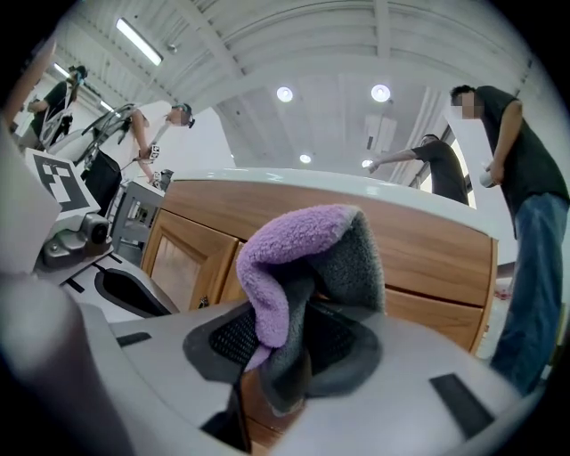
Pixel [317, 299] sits 0.10 meters from the camera.
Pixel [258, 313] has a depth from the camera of 0.08 meters.
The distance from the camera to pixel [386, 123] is 2.72 meters.
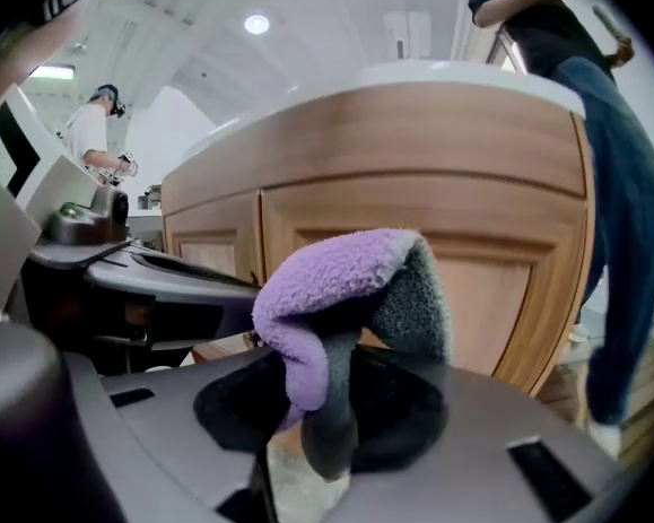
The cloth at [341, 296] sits 0.06 meters from the camera.
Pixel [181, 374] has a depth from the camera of 0.04 meters.
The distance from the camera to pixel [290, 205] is 0.13 meters.
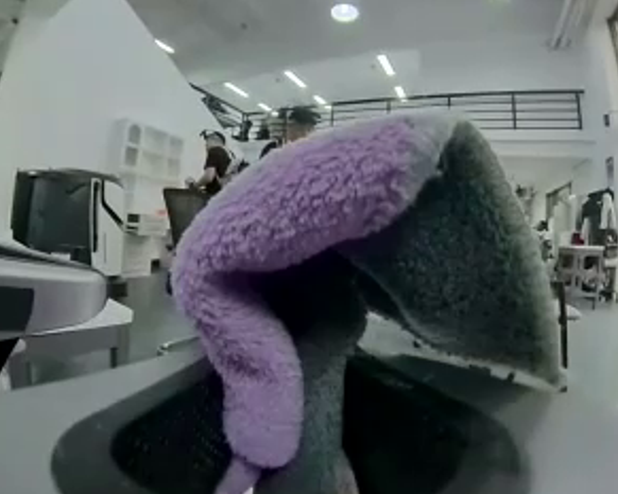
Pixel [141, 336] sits 2.08 meters from the camera.
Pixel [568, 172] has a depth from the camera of 4.43 meters.
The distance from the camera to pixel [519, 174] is 4.85 meters.
